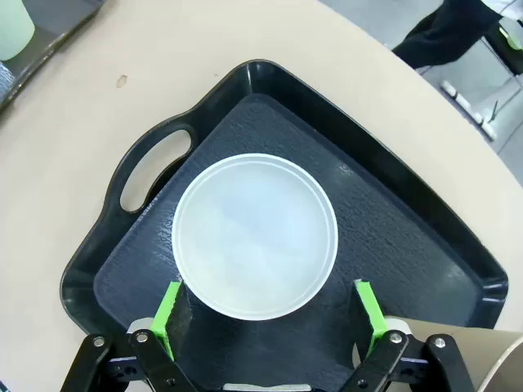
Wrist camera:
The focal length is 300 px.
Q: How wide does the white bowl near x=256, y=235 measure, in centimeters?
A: 11.4 centimeters
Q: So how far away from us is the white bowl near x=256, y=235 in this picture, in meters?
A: 0.242 meters
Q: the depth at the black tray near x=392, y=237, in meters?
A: 0.268 meters
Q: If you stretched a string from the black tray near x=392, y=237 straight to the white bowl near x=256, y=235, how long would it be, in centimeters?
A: 13.4 centimeters
